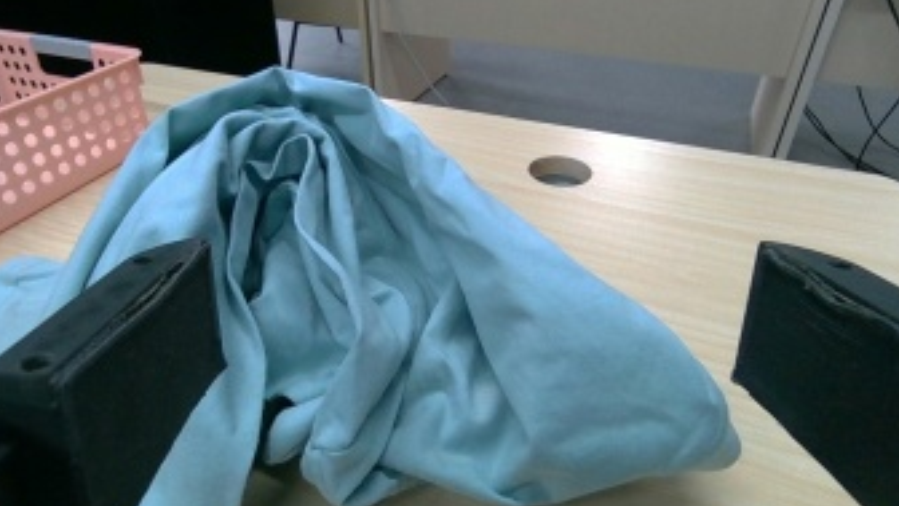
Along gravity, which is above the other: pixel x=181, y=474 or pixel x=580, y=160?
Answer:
Pixel x=181, y=474.
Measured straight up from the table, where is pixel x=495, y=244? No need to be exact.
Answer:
10 centimetres.
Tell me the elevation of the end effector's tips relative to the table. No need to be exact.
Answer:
16 centimetres.
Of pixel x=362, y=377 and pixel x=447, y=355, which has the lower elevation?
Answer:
Pixel x=447, y=355.
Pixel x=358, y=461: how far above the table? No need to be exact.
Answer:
5 centimetres.
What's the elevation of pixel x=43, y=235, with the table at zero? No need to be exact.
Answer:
0 centimetres.
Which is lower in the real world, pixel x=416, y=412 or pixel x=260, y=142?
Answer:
Pixel x=416, y=412.
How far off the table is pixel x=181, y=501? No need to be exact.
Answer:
4 centimetres.
